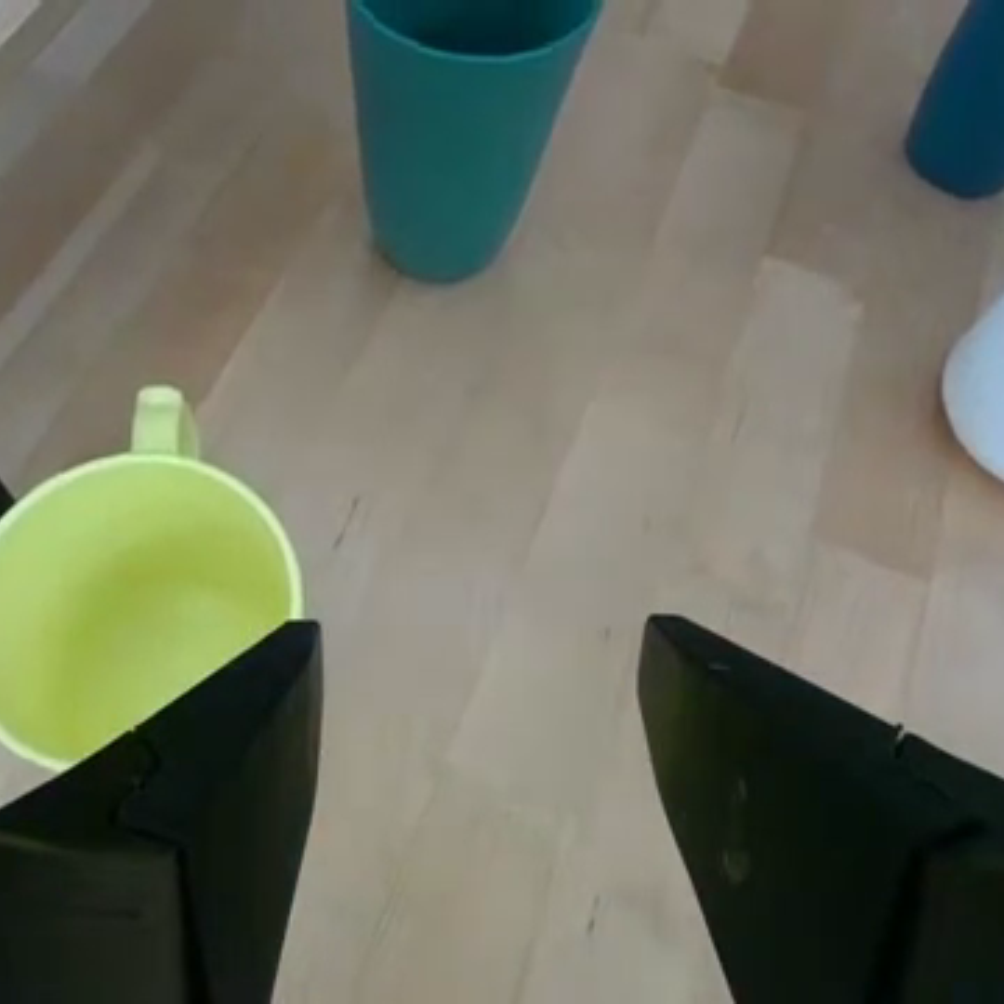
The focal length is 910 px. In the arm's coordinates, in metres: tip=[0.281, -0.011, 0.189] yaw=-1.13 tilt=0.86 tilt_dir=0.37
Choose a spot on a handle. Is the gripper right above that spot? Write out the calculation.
Handle: at (165, 433)
Going straight down, the gripper lands at: (365, 879)
Offset right in the picture ~ -0.063 m
Offset up in the picture ~ 0.110 m
Picture right, in the arm's axes = (cos(yaw), sin(yaw)) = (cos(-1.13), sin(-1.13)) = (0.427, -0.904)
Picture up, in the arm's axes = (-sin(yaw), cos(yaw)) = (0.904, 0.427)
Move = offset right * picture right + offset up * picture up = -0.063 * (0.427, -0.904) + 0.110 * (0.904, 0.427) = (0.073, 0.104) m
New position = tip + move = (0.281, -0.011) + (0.073, 0.104) = (0.354, 0.093) m
Distance to move = sqrt(0.073**2 + 0.104**2) = 0.127 m
Lined up (within 0.02 m)? 0.127 >= 0.02, so no
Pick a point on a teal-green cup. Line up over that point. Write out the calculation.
Teal-green cup: at (464, 65)
Going straight down, the gripper lands at: (365, 879)
Offset right in the picture ~ 0.020 m
Offset up in the picture ~ 0.213 m
Picture right, in the arm's axes = (cos(yaw), sin(yaw)) = (cos(-1.13), sin(-1.13)) = (0.427, -0.904)
Picture up, in the arm's axes = (-sin(yaw), cos(yaw)) = (0.904, 0.427)
Move = offset right * picture right + offset up * picture up = 0.020 * (0.427, -0.904) + 0.213 * (0.904, 0.427) = (0.201, 0.073) m
New position = tip + move = (0.281, -0.011) + (0.201, 0.073) = (0.482, 0.062) m
Distance to move = sqrt(0.201**2 + 0.073**2) = 0.214 m
Lined up before the move (within 0.02 m)? 0.214 >= 0.02, so no
